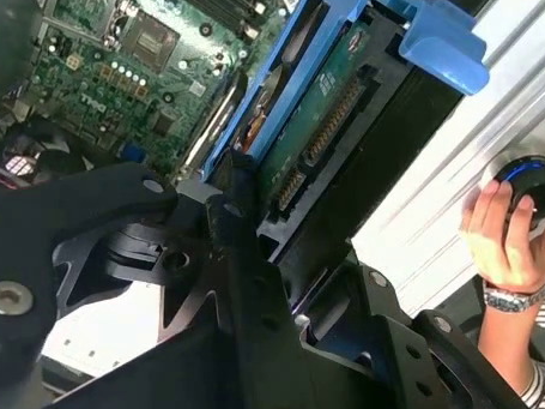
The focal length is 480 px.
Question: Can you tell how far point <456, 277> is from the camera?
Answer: I'd estimate 0.588 m.

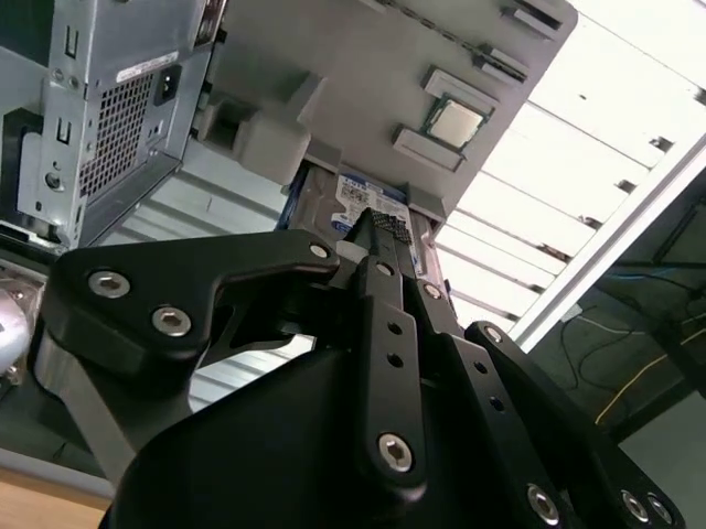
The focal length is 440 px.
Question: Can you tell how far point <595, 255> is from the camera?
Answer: I'd estimate 0.404 m.

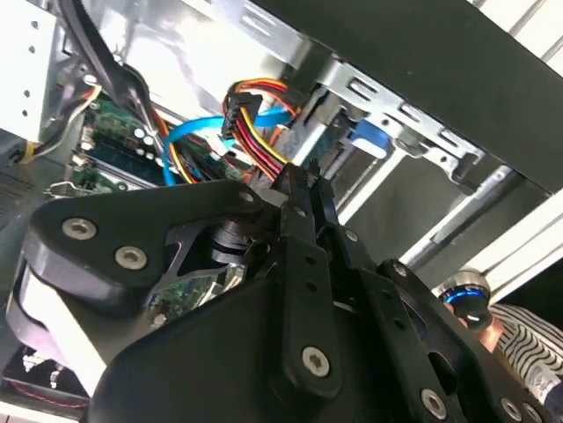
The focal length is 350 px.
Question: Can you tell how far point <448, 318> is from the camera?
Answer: I'd estimate 0.103 m.

